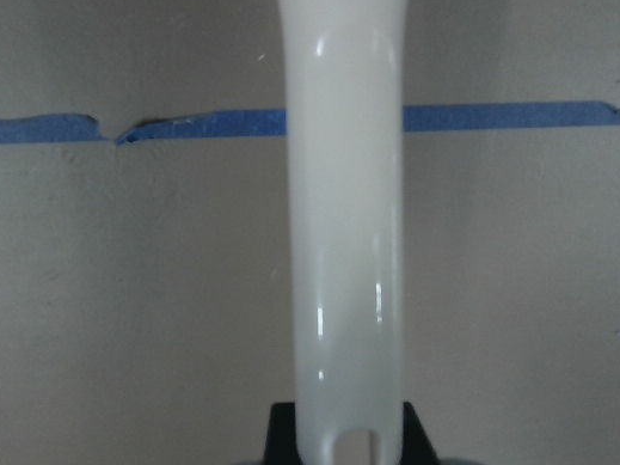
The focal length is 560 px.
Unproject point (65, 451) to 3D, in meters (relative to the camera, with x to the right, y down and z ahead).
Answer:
(-0.117, 0.105, 0.262)

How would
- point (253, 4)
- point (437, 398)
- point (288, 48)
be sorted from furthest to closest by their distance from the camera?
point (437, 398) > point (253, 4) > point (288, 48)

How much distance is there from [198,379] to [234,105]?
12.8 centimetres

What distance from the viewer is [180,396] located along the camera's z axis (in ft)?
0.839

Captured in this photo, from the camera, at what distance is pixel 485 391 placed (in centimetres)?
28.2

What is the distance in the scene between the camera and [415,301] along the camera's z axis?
0.810 feet

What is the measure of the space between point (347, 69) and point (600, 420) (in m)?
0.286

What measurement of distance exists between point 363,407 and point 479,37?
0.456 feet

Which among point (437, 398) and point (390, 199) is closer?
point (390, 199)

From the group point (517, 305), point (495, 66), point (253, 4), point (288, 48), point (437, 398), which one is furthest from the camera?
point (437, 398)

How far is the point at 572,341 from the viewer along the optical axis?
0.894ft

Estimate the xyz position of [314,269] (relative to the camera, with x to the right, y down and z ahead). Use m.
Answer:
(0.001, 0.007, 0.110)

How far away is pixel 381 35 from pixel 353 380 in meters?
0.068

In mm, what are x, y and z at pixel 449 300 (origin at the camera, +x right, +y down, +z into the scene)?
(63, 31, 249)

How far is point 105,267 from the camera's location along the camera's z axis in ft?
0.714

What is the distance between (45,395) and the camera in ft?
0.801

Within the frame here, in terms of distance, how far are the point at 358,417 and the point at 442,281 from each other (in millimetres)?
137

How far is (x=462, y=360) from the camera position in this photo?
0.882ft

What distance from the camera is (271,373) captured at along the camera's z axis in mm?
256

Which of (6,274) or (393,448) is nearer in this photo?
(393,448)

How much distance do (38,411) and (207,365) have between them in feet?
0.262

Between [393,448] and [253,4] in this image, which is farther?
[253,4]

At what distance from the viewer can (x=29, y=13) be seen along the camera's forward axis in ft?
0.561
